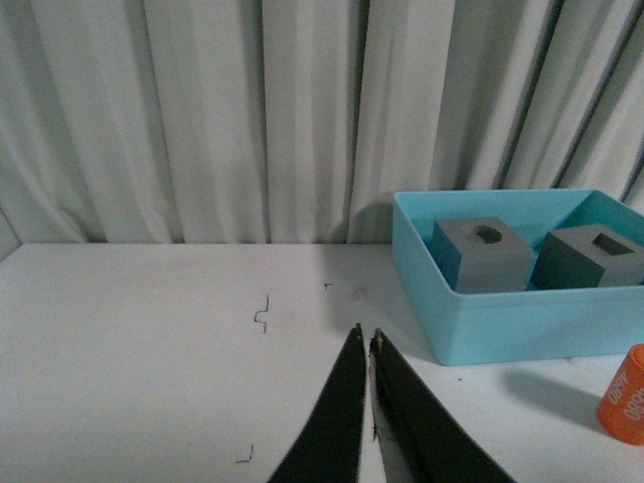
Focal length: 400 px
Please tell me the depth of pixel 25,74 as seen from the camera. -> 49.1 cm
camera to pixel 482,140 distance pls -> 55.5 cm
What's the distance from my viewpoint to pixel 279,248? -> 63.1 cm
